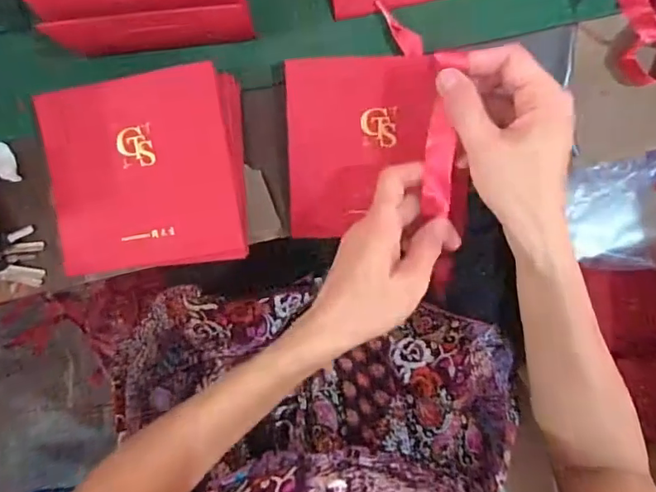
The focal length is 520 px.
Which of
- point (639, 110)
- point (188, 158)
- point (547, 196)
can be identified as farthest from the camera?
point (639, 110)

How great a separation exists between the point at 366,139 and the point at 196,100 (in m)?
0.131

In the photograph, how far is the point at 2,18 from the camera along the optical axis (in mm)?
408

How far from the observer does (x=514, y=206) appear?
0.329m

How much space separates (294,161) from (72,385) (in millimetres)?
820

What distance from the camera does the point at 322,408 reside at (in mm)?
453

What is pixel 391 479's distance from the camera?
38.3 cm

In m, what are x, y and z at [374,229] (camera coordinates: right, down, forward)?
(0.030, -0.011, 0.342)

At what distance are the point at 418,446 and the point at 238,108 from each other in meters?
0.322

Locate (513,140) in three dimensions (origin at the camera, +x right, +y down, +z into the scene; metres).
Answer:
(0.112, -0.065, 0.317)

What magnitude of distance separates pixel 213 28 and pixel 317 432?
32.9cm

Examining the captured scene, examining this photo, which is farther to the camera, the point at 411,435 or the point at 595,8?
the point at 411,435

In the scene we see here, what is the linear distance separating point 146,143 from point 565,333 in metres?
0.326

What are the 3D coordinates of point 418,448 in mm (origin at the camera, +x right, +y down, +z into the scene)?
(77, 174, 452)

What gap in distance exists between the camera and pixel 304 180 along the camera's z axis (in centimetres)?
41.0

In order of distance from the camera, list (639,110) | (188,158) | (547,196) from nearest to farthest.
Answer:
(547,196)
(188,158)
(639,110)

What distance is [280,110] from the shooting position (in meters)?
0.410

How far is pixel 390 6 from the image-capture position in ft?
1.291

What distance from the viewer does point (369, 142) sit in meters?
0.401

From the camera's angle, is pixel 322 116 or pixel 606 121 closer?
pixel 322 116

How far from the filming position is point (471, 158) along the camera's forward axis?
335 millimetres

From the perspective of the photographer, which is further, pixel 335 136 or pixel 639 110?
pixel 639 110

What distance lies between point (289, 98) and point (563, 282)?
23.3 cm
